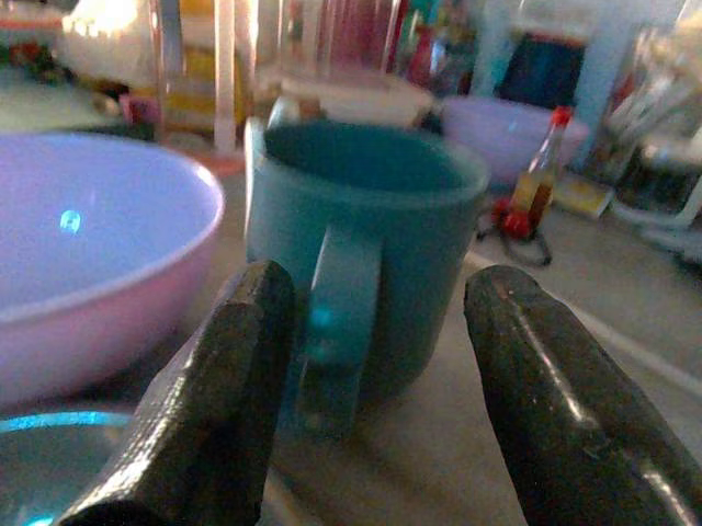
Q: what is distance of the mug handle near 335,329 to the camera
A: It's roughly 9.8 centimetres from the lens.
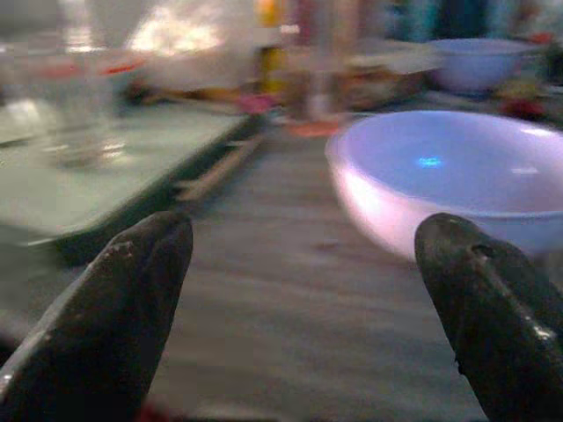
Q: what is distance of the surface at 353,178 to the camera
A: It's roughly 17.9 centimetres from the lens.
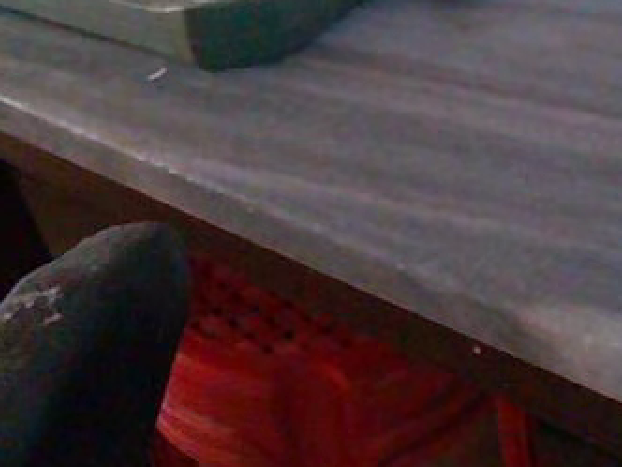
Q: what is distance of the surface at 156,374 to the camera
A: It's roughly 9.1 centimetres from the lens.
